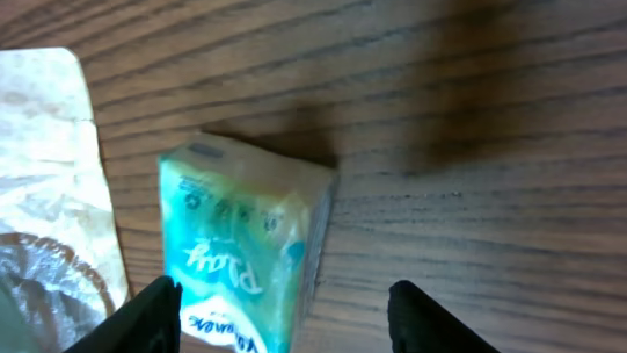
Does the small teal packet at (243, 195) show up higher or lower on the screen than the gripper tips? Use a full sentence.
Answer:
In the picture, the small teal packet at (243, 195) appears higher than the gripper tips.
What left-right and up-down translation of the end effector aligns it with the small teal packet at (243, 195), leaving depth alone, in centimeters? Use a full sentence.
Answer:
In the wrist camera view, aligning the jaws with the small teal packet at (243, 195) takes a move of 1 centimeter left and 2 centimeters up.
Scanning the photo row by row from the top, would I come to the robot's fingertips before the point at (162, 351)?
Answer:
Yes.
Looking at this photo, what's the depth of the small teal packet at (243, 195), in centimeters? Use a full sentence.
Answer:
Measured from the camera, the small teal packet at (243, 195) is 10 centimeters away.
